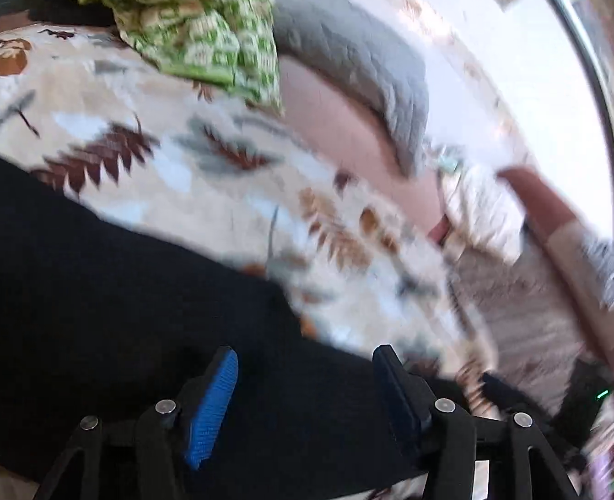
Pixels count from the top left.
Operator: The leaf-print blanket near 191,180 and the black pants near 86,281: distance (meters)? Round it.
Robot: 0.16
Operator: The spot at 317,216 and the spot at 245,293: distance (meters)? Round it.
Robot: 0.23
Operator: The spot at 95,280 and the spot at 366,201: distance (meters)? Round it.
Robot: 0.55
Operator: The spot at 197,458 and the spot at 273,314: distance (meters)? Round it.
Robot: 0.12
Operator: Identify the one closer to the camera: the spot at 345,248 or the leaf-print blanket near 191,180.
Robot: leaf-print blanket near 191,180
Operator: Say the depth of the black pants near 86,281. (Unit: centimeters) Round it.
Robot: 10
